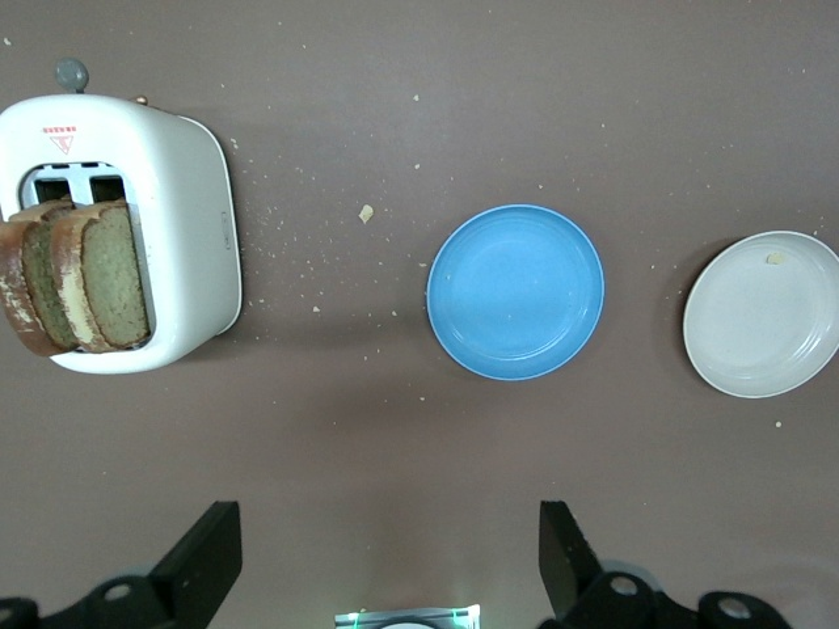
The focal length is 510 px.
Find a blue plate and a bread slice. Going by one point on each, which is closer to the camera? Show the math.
Blue plate: pixel (517, 275), depth ≈ 58.0 cm
Bread slice: pixel (95, 256), depth ≈ 35.2 cm
Compare the depths: 35.2 < 58.0
Answer: bread slice
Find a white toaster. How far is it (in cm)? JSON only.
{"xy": [88, 147], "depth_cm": 38.4}
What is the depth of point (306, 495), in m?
0.636
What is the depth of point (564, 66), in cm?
53.5
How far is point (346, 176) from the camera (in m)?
0.551
